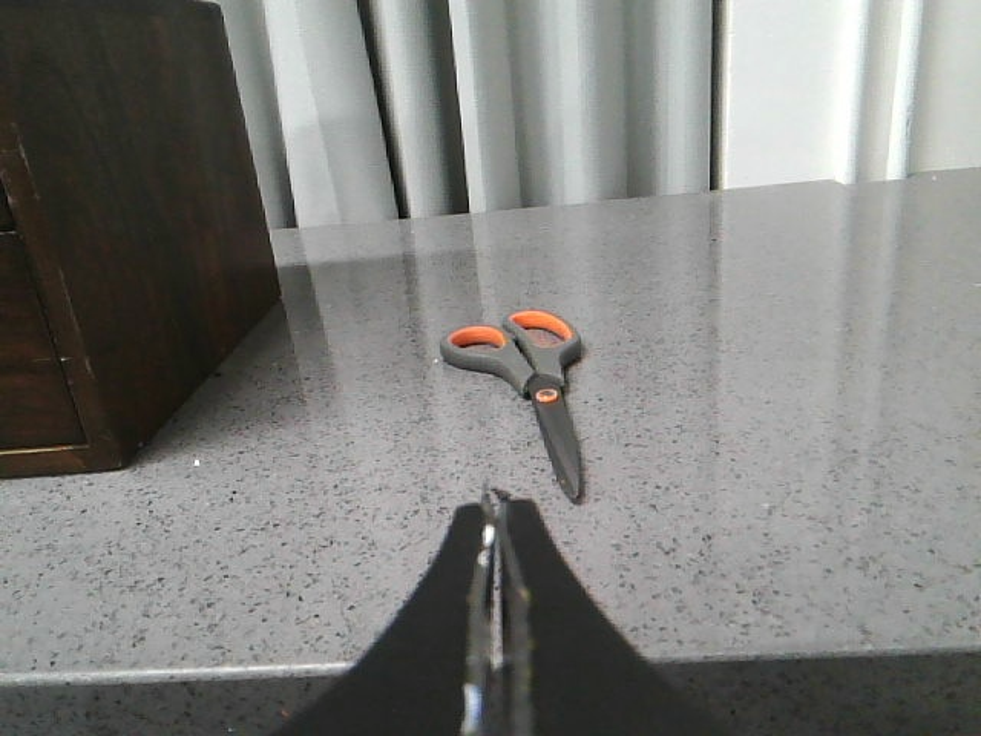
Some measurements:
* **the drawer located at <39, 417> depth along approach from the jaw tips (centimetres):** 21.3
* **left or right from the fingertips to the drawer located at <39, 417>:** left
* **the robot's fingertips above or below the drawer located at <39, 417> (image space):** below
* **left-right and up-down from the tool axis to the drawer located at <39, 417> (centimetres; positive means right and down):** (-20.3, 7.6)
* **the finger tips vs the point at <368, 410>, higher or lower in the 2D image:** lower
